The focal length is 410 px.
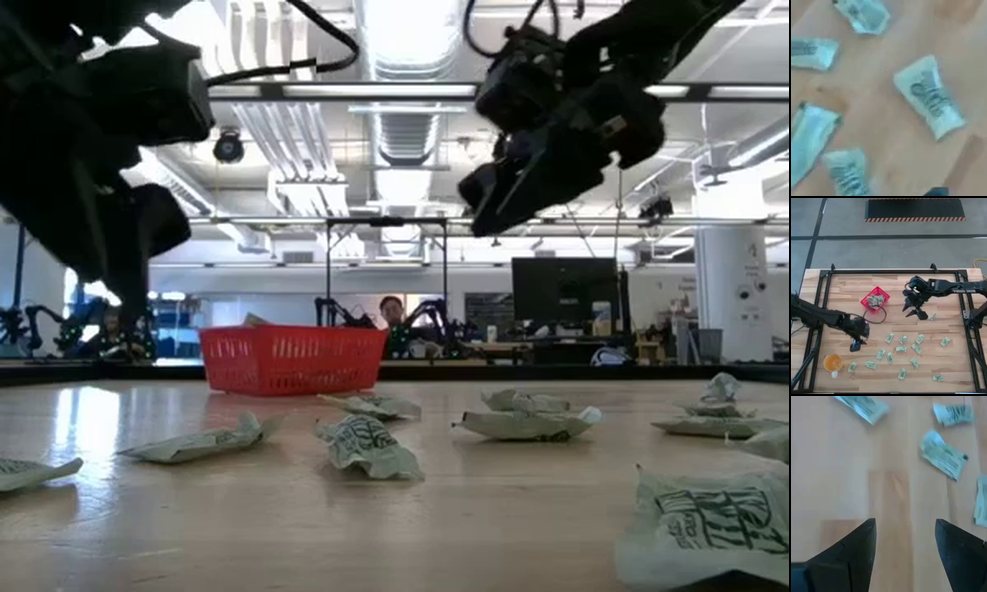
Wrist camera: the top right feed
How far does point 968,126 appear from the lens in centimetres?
26.0

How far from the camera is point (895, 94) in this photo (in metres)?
0.29

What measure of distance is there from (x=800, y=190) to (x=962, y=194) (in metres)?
0.10

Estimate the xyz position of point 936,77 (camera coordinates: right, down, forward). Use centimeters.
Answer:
(3.2, -1.4, 27.7)

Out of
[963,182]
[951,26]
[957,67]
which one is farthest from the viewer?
[951,26]

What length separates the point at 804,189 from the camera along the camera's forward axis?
0.27 metres

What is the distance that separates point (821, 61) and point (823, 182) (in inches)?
3.59

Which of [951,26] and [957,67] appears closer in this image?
[957,67]

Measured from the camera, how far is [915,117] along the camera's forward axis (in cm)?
27.6

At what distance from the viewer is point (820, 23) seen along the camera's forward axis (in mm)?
349

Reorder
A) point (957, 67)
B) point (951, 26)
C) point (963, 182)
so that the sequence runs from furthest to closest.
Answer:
point (951, 26)
point (957, 67)
point (963, 182)

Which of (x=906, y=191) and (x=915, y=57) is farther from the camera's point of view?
(x=915, y=57)

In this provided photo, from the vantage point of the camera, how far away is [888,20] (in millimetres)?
327

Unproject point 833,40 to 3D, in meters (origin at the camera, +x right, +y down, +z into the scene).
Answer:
(-0.039, -0.041, 0.325)

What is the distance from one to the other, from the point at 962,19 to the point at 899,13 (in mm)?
51

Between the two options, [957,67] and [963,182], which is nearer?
[963,182]

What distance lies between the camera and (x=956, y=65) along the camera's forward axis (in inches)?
11.37

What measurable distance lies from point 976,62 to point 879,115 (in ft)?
0.25

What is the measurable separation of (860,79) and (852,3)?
0.242 ft

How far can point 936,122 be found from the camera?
0.26 meters

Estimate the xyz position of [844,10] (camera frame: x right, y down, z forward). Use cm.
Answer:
(-3.2, -6.7, 34.3)

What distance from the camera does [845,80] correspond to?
1.016 ft

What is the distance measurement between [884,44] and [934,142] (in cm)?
9.3
